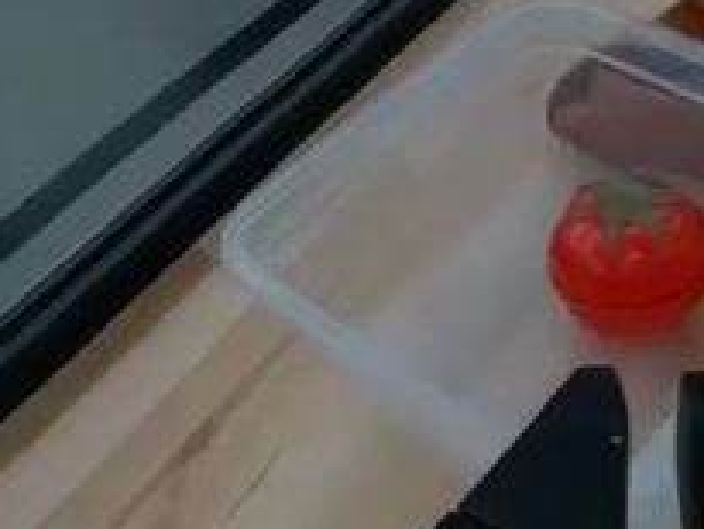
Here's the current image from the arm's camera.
Q1. How far would I have to move to get from the point at (32, 36) to the point at (56, 87) in a straight line in cm? Just the number.
A1. 20.0

Q2. If you measured straight from the point at (427, 149) to the point at (310, 451) with a ruler, what would you get in cm? Just the number.
A2. 14.6

Q3. Quick sanity check: the point at (56, 87) more than 100cm out from the camera? Return a boolean.
A3. true

Q4. Estimate the distance that separates the point at (472, 338) and the point at (444, 25). Measure in cm. Just the number.
A4. 19.0

Q5. Identify the one closer to the camera: the point at (444, 25) or the point at (32, 36).
A5. point at (444, 25)

Q6. Which is nearer in depth, the point at (667, 221) or the point at (427, 149)?
A6. point at (667, 221)

Q7. What is the distance between the camera and the point at (310, 451) in cm? Just the number.
A7. 37.1

Q8. How far is the point at (472, 338) from me, looking through this camera in cm? Just the number.
A8. 38.9

